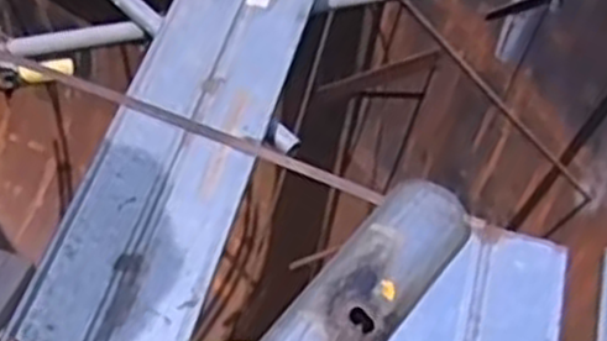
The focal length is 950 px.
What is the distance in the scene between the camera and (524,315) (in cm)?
169.0

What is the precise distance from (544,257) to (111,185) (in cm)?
79.2

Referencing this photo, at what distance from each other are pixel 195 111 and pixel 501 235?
61.9cm

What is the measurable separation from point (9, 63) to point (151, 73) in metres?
0.311

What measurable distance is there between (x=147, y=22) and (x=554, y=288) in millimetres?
996

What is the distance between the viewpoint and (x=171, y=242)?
5.528 feet

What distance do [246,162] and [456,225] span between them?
1.319 metres

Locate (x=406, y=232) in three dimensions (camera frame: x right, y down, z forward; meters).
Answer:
(0.052, 0.032, 0.500)

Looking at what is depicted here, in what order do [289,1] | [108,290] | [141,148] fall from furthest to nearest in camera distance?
[289,1], [141,148], [108,290]

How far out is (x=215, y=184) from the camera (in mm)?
1790

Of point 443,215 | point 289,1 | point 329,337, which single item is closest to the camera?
point 329,337

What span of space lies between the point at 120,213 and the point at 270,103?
403 millimetres

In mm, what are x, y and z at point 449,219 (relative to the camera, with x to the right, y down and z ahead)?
(75, 25, 512)

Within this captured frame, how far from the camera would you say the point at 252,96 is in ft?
6.314

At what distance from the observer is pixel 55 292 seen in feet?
5.120

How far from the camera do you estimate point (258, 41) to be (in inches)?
80.10

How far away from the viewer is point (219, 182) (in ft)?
5.879

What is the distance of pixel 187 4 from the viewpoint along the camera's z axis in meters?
2.095

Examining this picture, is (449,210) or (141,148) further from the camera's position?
(141,148)

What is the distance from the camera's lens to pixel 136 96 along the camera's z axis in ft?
6.235

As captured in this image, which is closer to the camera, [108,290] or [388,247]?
[388,247]

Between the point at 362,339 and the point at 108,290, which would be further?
the point at 108,290

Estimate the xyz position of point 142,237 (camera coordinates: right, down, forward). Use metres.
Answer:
(-0.285, 0.120, 1.674)
